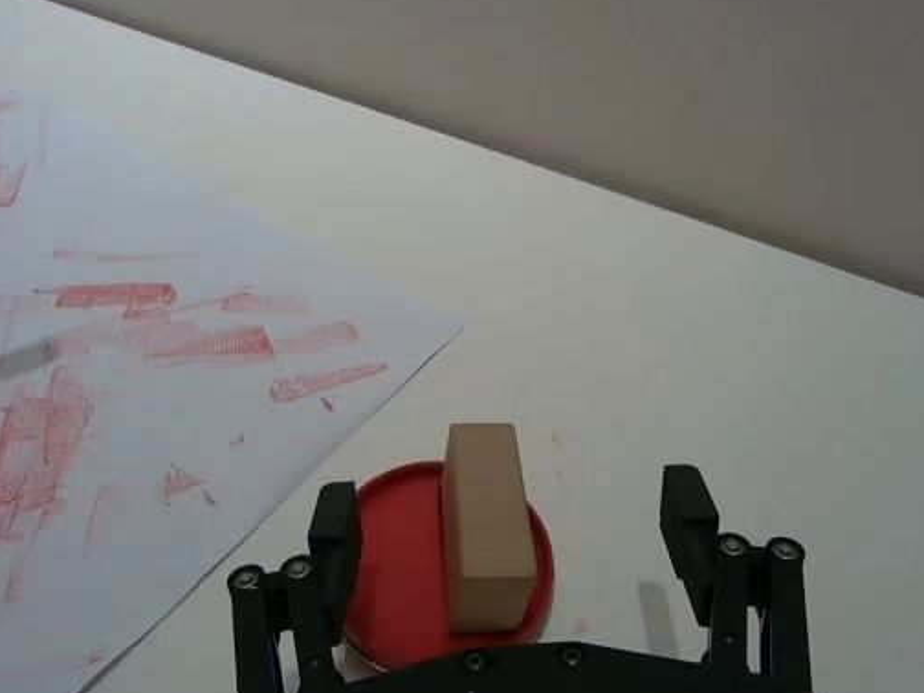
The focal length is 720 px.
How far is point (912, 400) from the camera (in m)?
0.300
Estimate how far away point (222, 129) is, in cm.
37.8
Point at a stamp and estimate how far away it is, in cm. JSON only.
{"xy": [490, 527], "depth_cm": 17.8}
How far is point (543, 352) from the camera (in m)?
0.290
